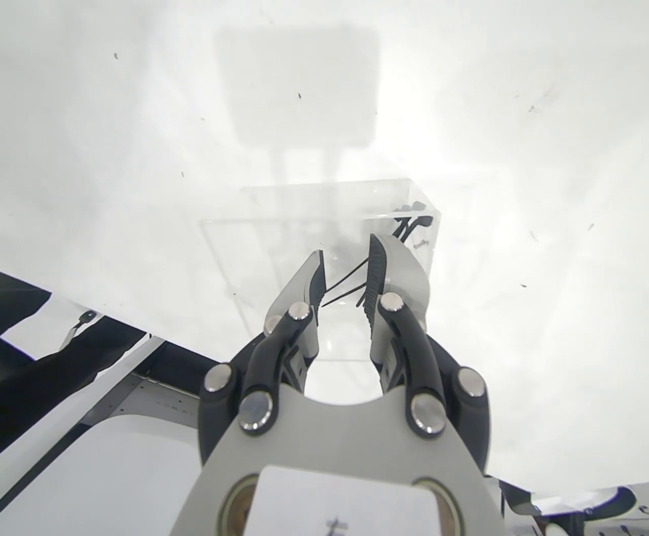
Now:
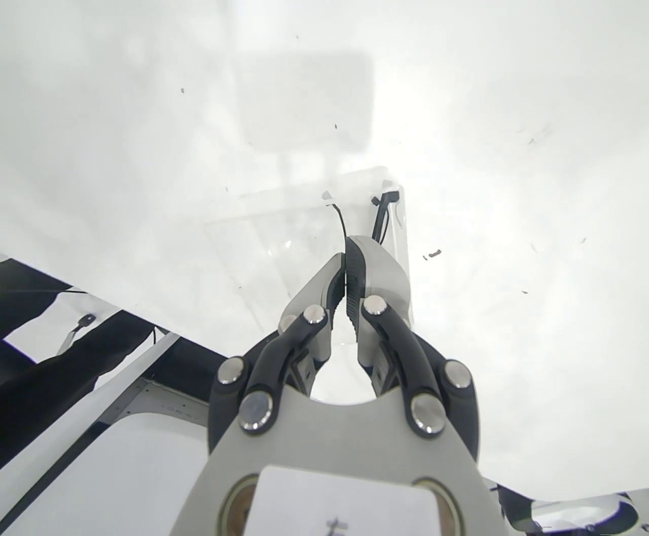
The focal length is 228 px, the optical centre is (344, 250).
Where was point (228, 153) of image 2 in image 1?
[186, 131]
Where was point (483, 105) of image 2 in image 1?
[475, 68]
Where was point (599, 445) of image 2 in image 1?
[601, 441]
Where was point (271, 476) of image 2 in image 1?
on the gripper
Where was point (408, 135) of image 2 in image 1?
[389, 107]
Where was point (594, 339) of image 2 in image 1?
[598, 334]
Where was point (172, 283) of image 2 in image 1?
[143, 279]
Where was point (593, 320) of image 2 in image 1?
[598, 313]
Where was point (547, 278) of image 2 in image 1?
[548, 269]
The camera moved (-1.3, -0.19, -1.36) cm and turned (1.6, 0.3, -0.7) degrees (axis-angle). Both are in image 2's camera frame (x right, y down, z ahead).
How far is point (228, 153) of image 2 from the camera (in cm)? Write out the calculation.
In image 1: (186, 131)
Lens distortion: small
Corrected for the turn = (186, 131) rotated by (-1.6, -0.3, 0.7) degrees = (188, 137)
Disparity in x = 188 - 228 = -40 px
Pixels from centre = 188 - 344 = -156 px
Depth = (focal length * move right - pixels from centre * move ahead) / disparity = (228 * (-1.3) - (-156) * (-1.36)) / (-40) = (-296.4 - 212.16) / (-40) = -508.56 / (-40) = 12.7 cm
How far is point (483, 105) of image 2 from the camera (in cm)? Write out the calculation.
In image 1: (475, 68)
Lens distortion: small
Corrected for the turn = (475, 68) rotated by (-1.6, -0.3, 0.7) degrees = (473, 80)
Disparity in y = 80 - 105 = -25 px
Pixels from centre = 80 - 250 = -170 px
Depth = (focal length * move down - pixels from centre * move ahead) / disparity = (228 * (-0.19) - (-170) * (-1.36)) / (-25) = (-43.32 - 231.2) / (-25) = -274.52 / (-25) = 11.0 cm
